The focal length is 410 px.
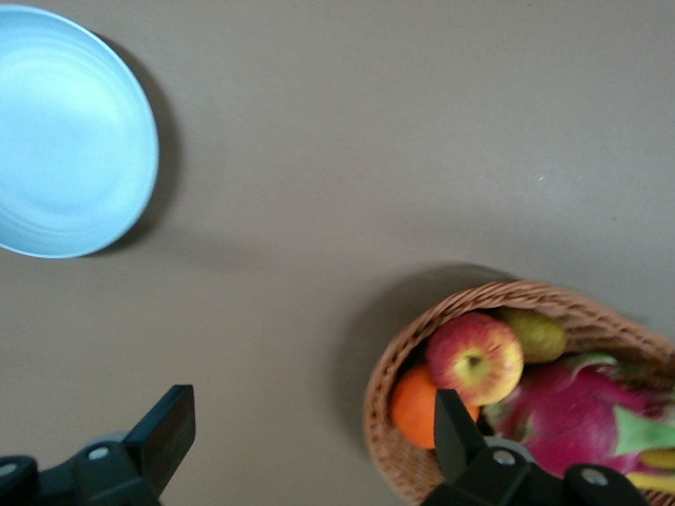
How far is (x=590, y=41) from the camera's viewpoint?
1.135 feet

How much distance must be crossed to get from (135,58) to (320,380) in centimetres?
33.9

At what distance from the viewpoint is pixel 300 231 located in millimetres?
380

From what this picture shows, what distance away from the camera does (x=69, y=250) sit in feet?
1.179

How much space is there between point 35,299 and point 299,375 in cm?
26.5

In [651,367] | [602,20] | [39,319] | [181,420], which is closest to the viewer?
[181,420]

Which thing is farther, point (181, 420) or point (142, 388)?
point (142, 388)

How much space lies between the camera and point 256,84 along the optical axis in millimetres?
349

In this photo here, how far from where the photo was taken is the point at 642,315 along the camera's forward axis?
407 millimetres

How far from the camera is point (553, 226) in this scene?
0.384 m

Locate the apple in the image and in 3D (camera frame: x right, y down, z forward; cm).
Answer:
[476,357], at (10.3, 7.7, 31.1)

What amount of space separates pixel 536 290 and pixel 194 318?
1.024ft

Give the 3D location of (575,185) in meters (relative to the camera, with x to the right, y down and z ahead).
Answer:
(0.217, -0.067, 0.375)

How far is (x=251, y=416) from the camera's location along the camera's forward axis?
1.397 ft

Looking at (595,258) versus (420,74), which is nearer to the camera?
(420,74)

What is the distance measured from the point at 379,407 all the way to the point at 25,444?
1.243 feet

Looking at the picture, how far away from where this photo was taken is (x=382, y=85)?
35.1cm

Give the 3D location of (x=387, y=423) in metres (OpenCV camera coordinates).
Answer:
(0.042, 0.150, 0.369)
